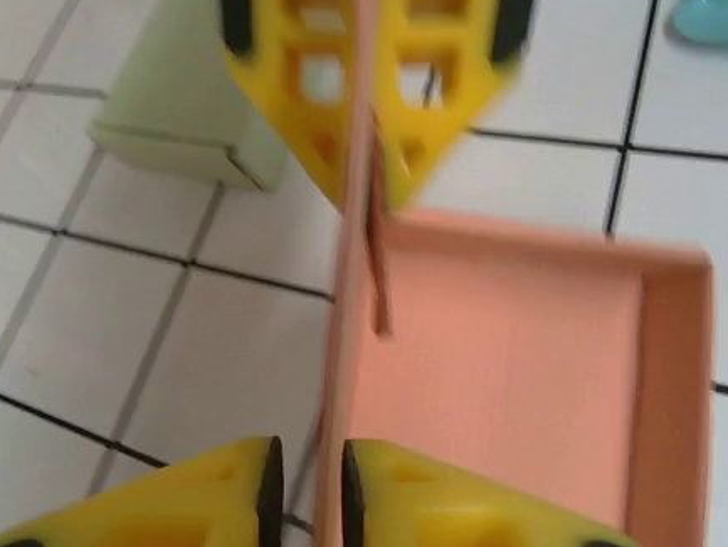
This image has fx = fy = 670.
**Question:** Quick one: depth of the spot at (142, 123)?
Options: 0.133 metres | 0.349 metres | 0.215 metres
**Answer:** 0.349 metres

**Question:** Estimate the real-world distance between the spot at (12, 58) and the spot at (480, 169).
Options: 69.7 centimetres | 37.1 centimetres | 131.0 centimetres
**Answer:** 37.1 centimetres

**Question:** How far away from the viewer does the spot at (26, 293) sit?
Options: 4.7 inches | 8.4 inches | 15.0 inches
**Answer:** 15.0 inches

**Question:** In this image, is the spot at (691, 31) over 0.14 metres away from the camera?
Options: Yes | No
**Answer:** Yes

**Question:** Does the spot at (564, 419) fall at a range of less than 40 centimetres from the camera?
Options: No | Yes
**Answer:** Yes

